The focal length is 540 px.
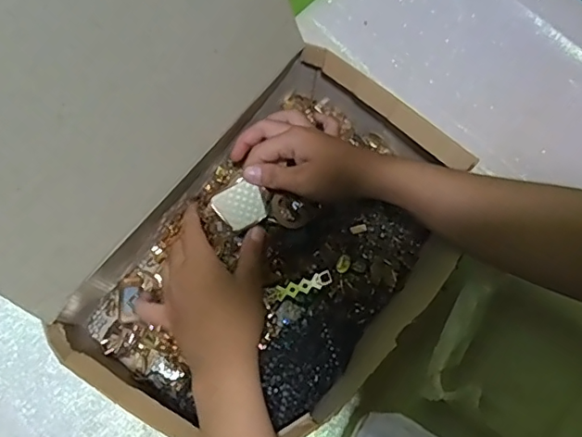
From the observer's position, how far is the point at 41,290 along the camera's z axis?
38.5 centimetres

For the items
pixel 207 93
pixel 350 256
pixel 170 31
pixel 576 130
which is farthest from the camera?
pixel 576 130

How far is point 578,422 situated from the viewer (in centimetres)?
47.6

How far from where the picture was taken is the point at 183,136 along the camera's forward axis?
42.4 cm

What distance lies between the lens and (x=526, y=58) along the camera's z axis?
59.9 cm

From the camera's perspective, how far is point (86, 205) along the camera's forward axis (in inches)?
15.37

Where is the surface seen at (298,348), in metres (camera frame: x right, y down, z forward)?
(0.006, 0.106, 0.438)

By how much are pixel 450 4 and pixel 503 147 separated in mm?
181

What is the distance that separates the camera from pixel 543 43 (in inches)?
23.70

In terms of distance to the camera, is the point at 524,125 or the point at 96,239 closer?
the point at 96,239

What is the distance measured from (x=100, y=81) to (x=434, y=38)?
40.1cm

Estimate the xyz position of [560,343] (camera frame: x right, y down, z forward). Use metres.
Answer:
(0.257, 0.120, 0.512)

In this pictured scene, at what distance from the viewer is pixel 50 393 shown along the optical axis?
1.604ft

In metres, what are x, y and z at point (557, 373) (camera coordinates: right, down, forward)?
(0.251, 0.146, 0.505)

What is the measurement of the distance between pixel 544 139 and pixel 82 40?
1.525 feet

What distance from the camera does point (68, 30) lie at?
331mm

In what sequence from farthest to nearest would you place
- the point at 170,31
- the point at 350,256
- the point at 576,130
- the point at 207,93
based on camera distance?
1. the point at 576,130
2. the point at 350,256
3. the point at 207,93
4. the point at 170,31

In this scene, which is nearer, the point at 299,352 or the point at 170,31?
the point at 170,31

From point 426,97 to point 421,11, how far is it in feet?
0.362

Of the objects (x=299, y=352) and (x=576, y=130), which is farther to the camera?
(x=576, y=130)

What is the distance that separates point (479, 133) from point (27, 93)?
44.5 cm

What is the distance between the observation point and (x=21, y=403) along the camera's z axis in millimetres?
486

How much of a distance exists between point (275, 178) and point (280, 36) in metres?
0.120
